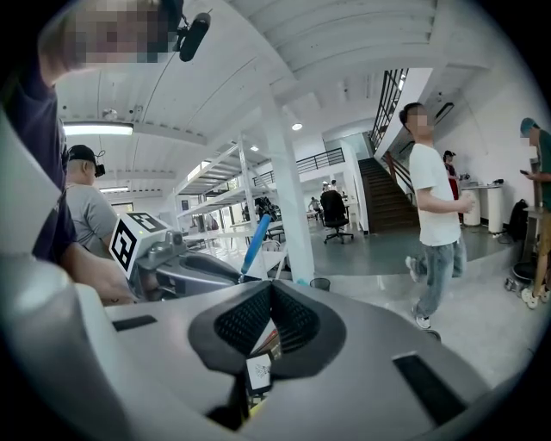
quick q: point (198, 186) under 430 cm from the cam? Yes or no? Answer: Yes.
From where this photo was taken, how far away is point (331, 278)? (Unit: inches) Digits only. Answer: 55.7
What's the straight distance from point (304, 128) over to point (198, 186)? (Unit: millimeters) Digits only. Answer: 6500
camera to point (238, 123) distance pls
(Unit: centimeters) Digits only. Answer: 174.3
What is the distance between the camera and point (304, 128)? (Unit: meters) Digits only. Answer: 6.054
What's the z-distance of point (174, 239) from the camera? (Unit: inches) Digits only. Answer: 6.8
